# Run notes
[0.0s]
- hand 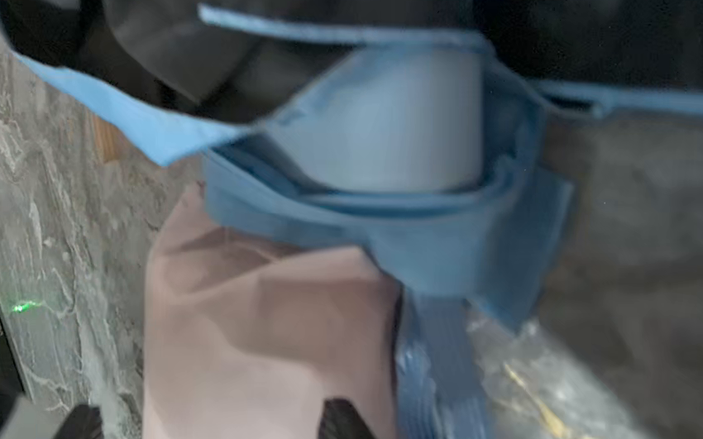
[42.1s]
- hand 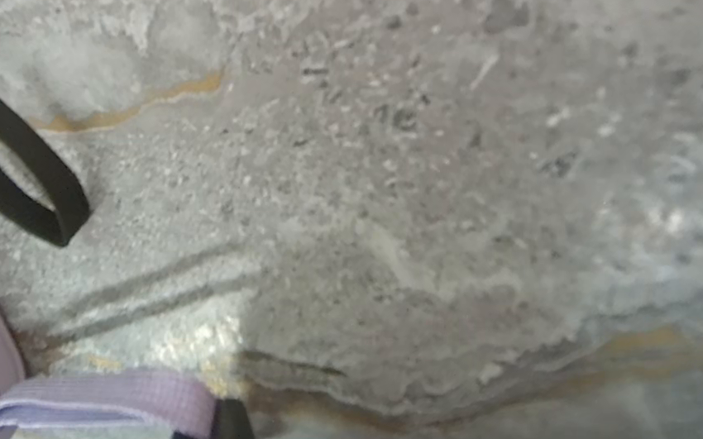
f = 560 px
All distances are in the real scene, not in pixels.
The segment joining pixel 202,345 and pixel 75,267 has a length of 31 mm.
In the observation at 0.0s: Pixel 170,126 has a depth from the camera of 85 mm.
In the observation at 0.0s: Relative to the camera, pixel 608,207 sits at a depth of 112 mm.
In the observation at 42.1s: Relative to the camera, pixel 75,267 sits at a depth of 112 mm.
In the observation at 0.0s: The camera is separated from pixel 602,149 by 111 mm.
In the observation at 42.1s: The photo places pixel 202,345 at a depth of 112 mm.
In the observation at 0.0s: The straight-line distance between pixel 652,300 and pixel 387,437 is 53 mm.
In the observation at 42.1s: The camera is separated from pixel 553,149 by 91 mm.
